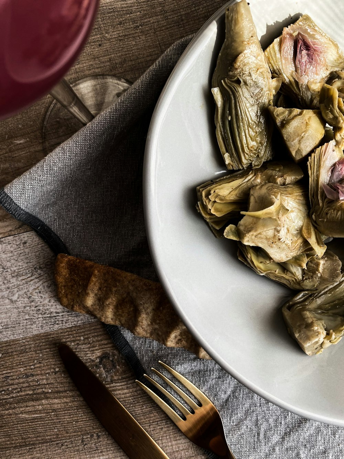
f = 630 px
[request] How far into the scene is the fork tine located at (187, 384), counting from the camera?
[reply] 48.0 centimetres
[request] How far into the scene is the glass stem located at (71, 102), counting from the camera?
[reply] 42.9 centimetres
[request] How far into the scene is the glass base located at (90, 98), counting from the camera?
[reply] 49.7 centimetres
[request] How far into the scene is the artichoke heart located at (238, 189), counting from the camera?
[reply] 38.5 centimetres
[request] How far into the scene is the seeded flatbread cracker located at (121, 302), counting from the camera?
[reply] 46.2 centimetres
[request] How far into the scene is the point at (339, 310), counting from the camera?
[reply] 41.1 centimetres
